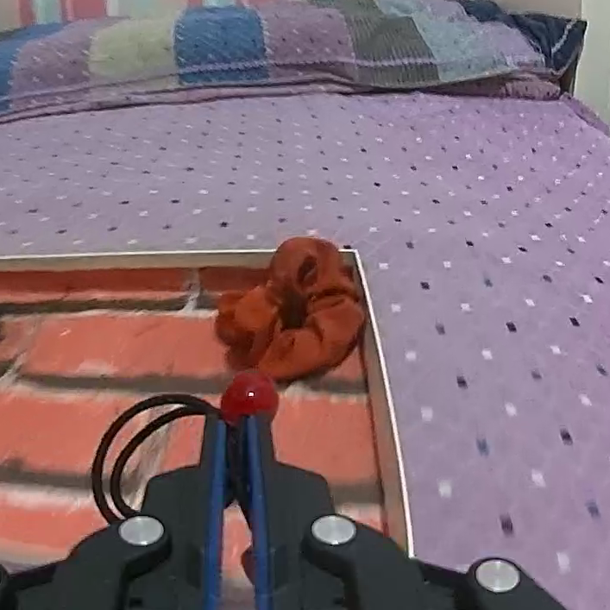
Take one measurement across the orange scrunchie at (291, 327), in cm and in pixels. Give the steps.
Actual size ~ 6.5 cm
Opposite edges: (267, 282), (337, 364)
Apparent size = sqrt((337 - 267)**2 + (364 - 282)**2) = 108 px
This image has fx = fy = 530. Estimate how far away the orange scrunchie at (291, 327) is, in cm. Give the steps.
Depth = focal length * actual size / apparent size = 530 * 6.5 / 108 = 31.9 cm
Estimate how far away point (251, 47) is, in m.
0.89
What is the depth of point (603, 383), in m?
0.28
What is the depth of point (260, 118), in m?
0.79
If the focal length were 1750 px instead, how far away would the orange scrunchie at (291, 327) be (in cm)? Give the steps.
Depth = focal length * actual size / apparent size = 1750 * 6.5 / 108 = 105.3 cm
